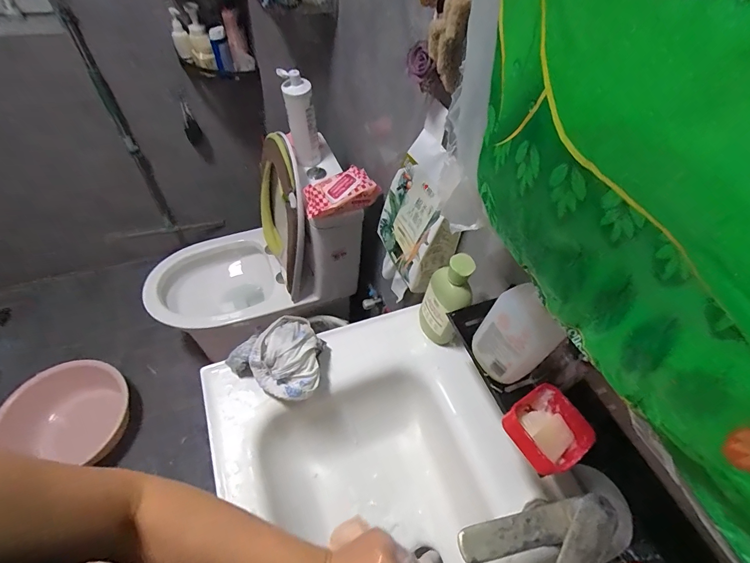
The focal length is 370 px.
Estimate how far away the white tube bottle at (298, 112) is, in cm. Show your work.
Endpoints: (291, 69), (312, 166)
Real size: about 26.9 cm
Size in the image = sqrt((312 - 291)^2 + (166 - 69)^2) = 99 px
Depth = focal length * real size / size in the image = 370 * 26.9 / 99 = 100.5 cm
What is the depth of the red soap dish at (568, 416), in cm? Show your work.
Endpoints: (523, 396), (576, 464)
Real size: about 10.9 cm
Size in the image = sqrt((576 - 523)^2 + (464 - 396)^2) = 86 px
Depth = focal length * real size / size in the image = 370 * 10.9 / 86 = 46.9 cm
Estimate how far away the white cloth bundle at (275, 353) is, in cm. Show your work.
Endpoints: (234, 372), (308, 320)
Real size: about 15.5 cm
Size in the image = sqrt((308 - 234)^2 + (372 - 320)^2) = 90 px
Depth = focal length * real size / size in the image = 370 * 15.5 / 90 = 63.7 cm
